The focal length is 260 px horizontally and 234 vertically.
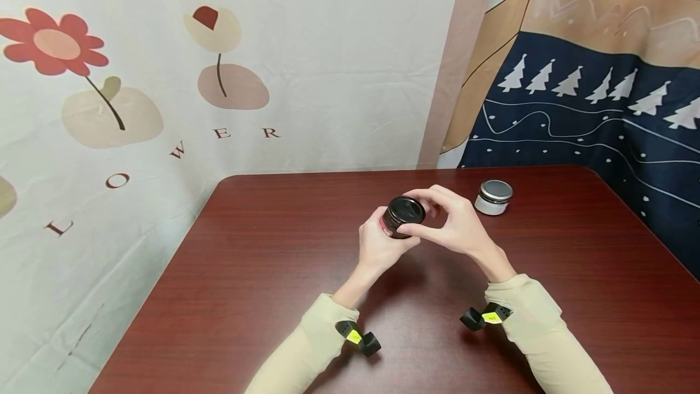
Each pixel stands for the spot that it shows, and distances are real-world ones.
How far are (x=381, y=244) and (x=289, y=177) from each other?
448mm

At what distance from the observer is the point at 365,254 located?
15.05 inches

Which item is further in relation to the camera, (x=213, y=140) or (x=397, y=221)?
(x=213, y=140)

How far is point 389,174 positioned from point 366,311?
0.416 m

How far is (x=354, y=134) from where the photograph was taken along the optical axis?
624 mm

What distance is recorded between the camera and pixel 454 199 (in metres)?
0.361

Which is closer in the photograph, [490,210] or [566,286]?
[566,286]

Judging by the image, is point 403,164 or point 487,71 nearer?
point 487,71

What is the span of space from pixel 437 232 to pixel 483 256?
2.82 inches

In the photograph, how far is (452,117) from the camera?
22.73 inches

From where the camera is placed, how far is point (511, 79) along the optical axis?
1.675 feet

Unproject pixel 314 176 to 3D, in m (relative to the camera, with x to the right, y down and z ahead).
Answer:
(-0.130, -0.063, 0.738)

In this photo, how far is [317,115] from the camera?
0.586 meters

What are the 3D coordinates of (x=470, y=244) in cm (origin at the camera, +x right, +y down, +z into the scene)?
(14.8, 7.2, 34.7)

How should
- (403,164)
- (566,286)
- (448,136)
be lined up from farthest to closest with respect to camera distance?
(403,164)
(448,136)
(566,286)

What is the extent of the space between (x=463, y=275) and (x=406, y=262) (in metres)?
0.108

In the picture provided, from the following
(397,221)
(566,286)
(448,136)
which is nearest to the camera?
(397,221)

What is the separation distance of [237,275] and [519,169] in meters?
0.724

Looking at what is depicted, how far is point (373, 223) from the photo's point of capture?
396 millimetres

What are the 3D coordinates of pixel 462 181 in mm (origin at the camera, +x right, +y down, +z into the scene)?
(271, -43, 679)

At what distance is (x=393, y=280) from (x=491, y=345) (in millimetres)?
184

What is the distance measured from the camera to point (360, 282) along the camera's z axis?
364mm

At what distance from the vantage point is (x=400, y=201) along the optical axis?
383 mm
